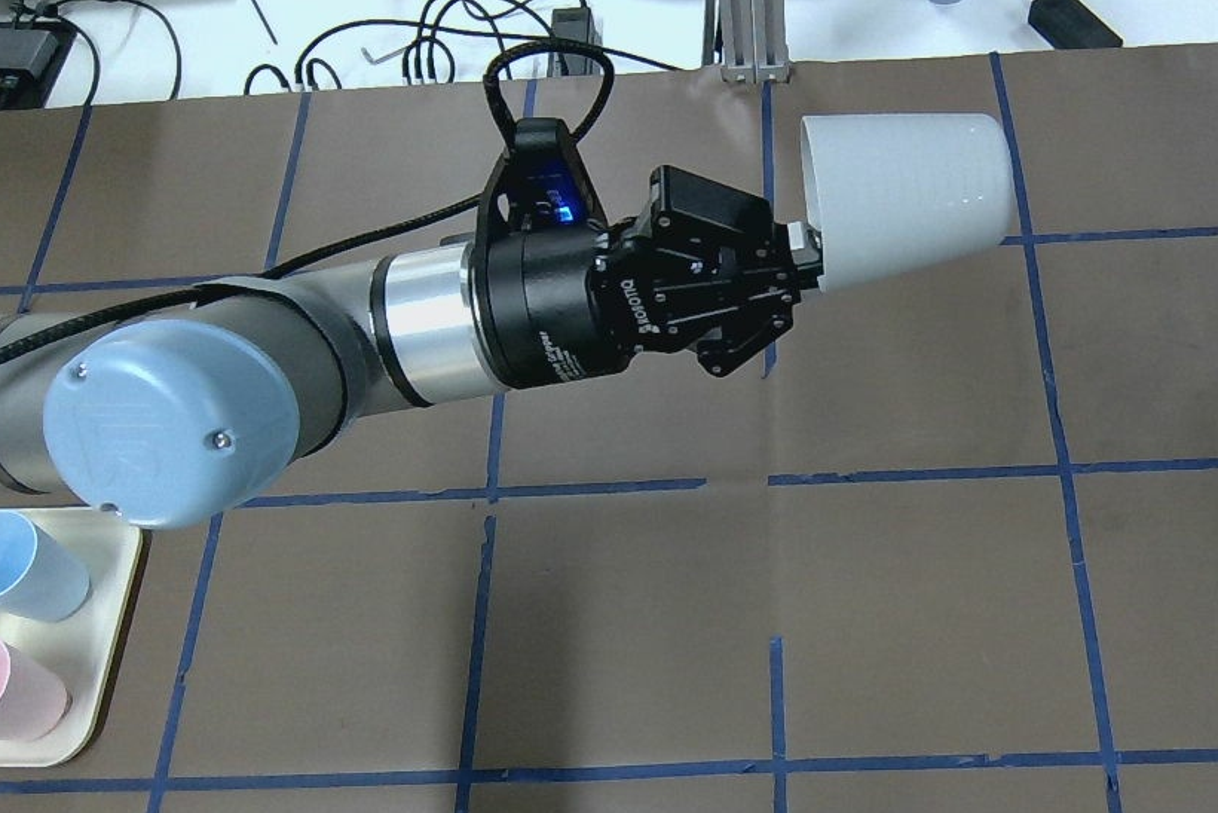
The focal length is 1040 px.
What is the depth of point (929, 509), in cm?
86.5
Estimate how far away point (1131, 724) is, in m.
0.784
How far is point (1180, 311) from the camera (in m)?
0.933
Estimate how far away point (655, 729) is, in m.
0.802
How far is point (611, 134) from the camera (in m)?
1.052
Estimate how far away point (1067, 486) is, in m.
0.865
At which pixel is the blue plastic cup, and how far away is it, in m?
(3, 561), 0.850 m
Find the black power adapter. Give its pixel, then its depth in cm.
(1062, 18), 115.5 cm
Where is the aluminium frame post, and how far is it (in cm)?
(753, 21), 99.7 cm
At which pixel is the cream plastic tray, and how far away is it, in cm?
(83, 648), 85.2 cm
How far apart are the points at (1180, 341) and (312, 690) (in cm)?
78.9
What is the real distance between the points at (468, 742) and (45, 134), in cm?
83.3
